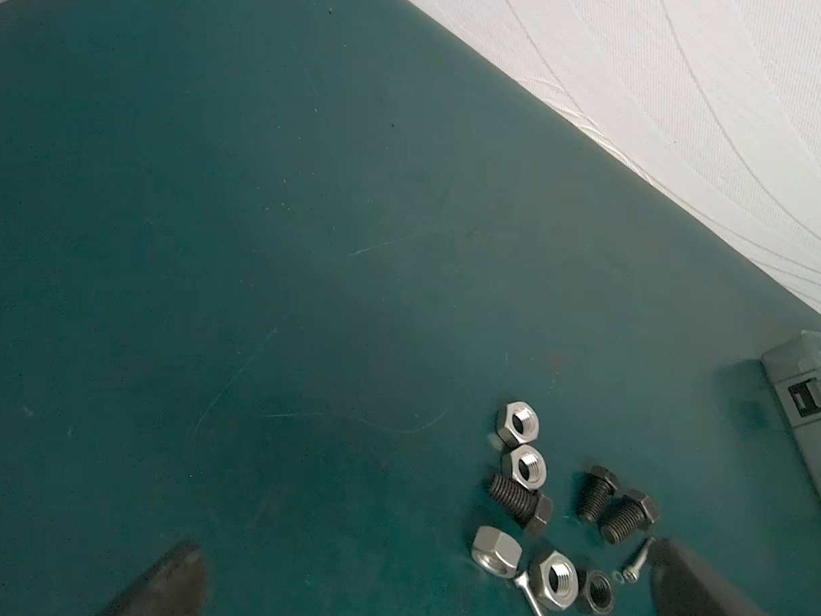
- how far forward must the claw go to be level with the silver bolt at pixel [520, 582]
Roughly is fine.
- 9 centimeters.
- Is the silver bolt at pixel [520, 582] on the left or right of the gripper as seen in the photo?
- Right.
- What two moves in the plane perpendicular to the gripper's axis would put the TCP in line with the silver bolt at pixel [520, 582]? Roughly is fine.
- Right 5 centimeters, down 14 centimeters.
